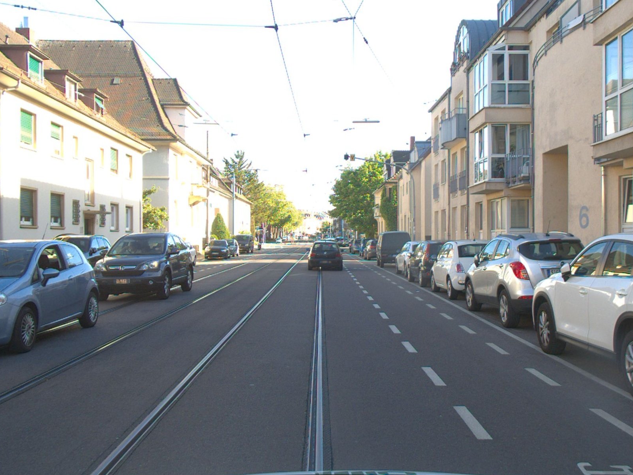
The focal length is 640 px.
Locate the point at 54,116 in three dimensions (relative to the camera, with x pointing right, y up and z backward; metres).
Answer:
(-11.10, 4.91, -27.36)

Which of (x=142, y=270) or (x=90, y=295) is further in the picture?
(x=142, y=270)

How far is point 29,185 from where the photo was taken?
25.0 m

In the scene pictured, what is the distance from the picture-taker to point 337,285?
20781 millimetres

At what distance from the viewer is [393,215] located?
211 feet

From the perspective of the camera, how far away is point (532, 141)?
24.5 m

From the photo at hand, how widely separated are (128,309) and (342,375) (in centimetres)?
771

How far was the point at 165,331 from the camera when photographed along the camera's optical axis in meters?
10.4

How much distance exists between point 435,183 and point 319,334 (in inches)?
1176

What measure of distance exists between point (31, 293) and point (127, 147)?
30143 millimetres

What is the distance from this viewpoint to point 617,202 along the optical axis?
53.5ft

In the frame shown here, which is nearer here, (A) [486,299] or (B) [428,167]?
(A) [486,299]

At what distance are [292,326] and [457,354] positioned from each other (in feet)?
10.8

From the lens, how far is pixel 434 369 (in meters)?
7.62

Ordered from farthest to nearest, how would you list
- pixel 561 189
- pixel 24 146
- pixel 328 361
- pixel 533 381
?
pixel 24 146 → pixel 561 189 → pixel 328 361 → pixel 533 381

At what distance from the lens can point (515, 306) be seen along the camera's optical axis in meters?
11.3

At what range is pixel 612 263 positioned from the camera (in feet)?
23.8

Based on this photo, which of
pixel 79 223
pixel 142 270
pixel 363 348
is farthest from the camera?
pixel 79 223

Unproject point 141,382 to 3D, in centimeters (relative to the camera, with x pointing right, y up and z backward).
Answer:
(-185, -146, -683)

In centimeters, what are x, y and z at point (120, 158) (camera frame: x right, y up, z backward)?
(-1102, 421, -3627)

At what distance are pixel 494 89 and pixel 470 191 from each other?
4238mm

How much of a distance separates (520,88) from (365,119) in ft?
49.9

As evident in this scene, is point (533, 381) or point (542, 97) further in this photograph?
point (542, 97)
